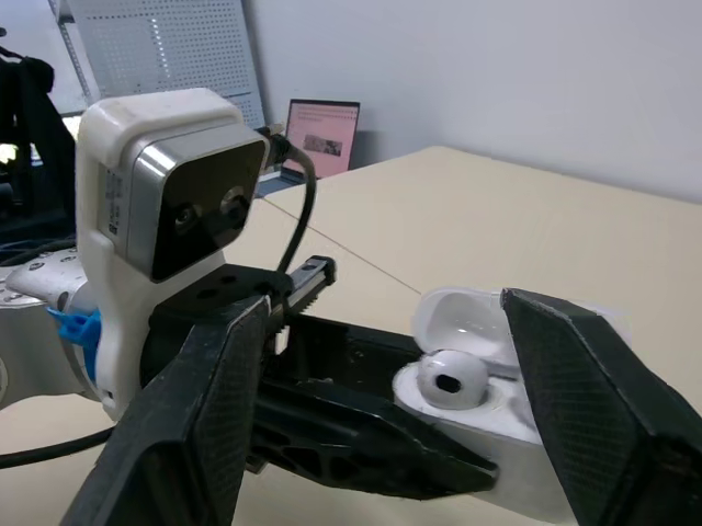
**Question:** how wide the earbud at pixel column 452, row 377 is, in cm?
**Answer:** 1.5 centimeters

